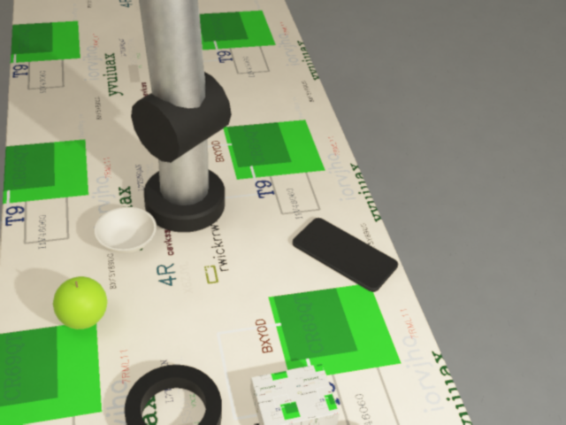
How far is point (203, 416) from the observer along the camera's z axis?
861mm

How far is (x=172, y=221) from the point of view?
1.079 m

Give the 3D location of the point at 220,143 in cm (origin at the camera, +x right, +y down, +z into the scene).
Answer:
(-10.5, -11.6, 124.9)

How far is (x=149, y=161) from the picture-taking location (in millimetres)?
1206

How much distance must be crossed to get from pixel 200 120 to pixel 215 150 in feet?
0.830

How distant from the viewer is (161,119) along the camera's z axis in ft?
3.155

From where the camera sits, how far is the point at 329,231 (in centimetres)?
110.8

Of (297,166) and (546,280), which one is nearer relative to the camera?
(297,166)

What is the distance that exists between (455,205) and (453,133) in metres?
0.346

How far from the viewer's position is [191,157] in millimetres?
1028

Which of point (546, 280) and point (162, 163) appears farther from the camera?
point (546, 280)

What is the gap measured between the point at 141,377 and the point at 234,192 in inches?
14.59

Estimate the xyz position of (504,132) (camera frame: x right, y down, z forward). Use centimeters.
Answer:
(73.0, -26.4, 244.0)

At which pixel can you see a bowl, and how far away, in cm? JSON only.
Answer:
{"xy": [125, 229], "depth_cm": 109.0}

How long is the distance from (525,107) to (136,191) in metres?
1.782

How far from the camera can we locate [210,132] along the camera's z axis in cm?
101.2

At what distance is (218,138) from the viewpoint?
1.259 meters
